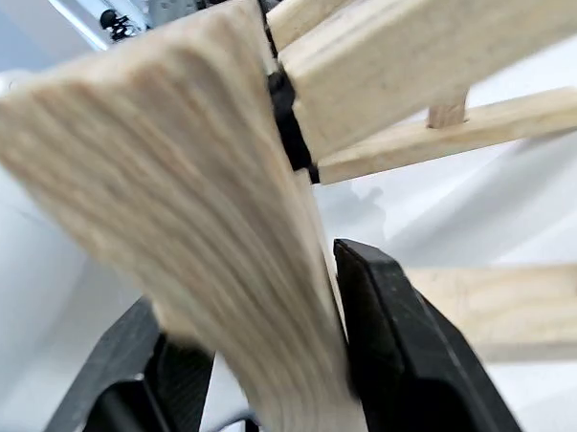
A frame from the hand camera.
camera to the surface at (418,14) distance pls
Report lengths in m. Round it. Reply in plain English. The camera's distance to the surface at (418,14) comes out to 0.05 m.
What's the distance from my viewpoint to the surface at (564,150) in m? Round it. Reply in plain English. Relative to the camera, the surface at (564,150) sits at a depth of 0.23 m.
Estimate how far the surface at (564,150) lies from the surface at (366,262) in the physical scene. Report lengths in m. Round it. Reply in plain English. Between the surface at (366,262) and the surface at (564,150), the distance is 0.26 m.
How far apart, point to point, are the surface at (309,396) and the surface at (372,192) in m? Round it. Reply in plain English. From the surface at (309,396) to the surface at (372,192) it is 0.29 m.
Camera-to-surface at (372,192) range in m? Round it. Reply in plain English. In camera coordinates, the surface at (372,192) has a depth of 0.33 m.
Tell me which of the surface at (366,262) and the surface at (568,136) sits nearer to the lens. Reply in plain English. Of the surface at (568,136) and the surface at (366,262), the one nearer the lens is the surface at (366,262).
